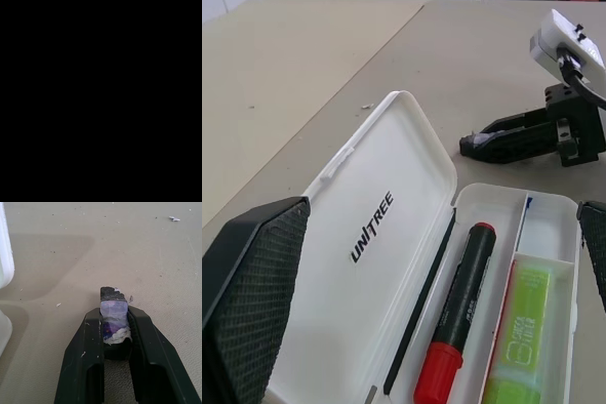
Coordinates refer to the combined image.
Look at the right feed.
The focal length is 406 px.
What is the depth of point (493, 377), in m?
0.200
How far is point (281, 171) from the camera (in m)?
0.379
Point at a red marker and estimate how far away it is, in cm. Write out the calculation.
Pixel: (453, 323)
Opposite edges: (441, 315), (470, 325)
Size in the image = sqrt((470 - 441)^2 + (325 - 315)^2) = 31 px
True size: about 1.7 cm
Distance from the camera = focal length * true size / size in the image = 406 * 1.7 / 31 = 22.3 cm
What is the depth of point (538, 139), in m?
0.319
